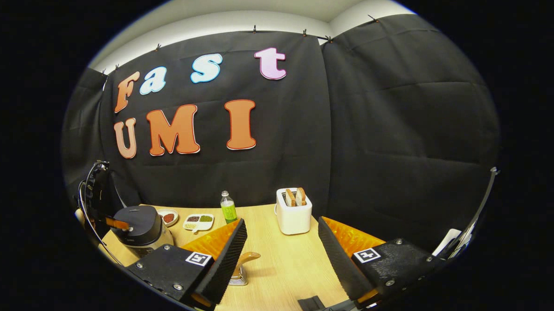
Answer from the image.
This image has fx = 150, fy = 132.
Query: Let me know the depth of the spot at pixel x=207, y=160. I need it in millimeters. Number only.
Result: 770
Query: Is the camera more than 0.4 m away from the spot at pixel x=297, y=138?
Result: yep
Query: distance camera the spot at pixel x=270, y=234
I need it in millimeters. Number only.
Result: 539
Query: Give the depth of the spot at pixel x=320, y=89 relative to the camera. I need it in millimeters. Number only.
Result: 841
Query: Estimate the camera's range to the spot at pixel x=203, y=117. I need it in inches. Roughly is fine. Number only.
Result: 28
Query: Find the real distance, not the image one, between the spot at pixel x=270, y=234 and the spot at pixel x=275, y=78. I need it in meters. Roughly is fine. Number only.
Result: 0.92
